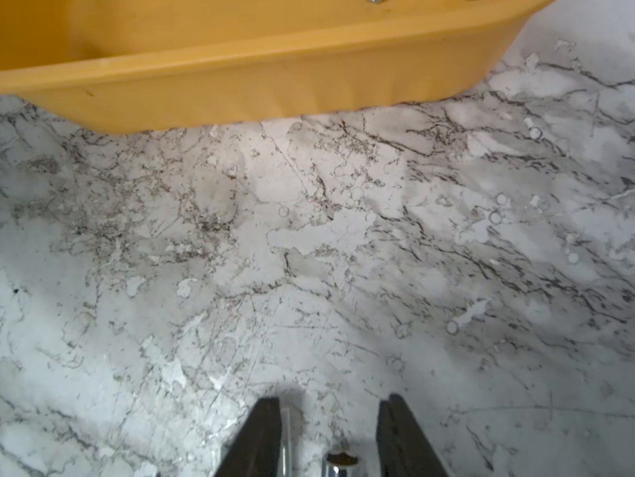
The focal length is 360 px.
Q1. How much further along its pointing direction must the tool tip go to reach the level of the storage box at 218,74 in meters? Format: JSON
A1. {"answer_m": 0.066}

Q2. How big is the sideways gap from the hand to the storage box at 218,74, and which way in meters? Format: JSON Use signs: + is right.
A2. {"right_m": -0.039}

Q3. Say whether I should move up or down, in my camera's view, to point at the storage box at 218,74. Format: JSON
A3. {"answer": "up"}

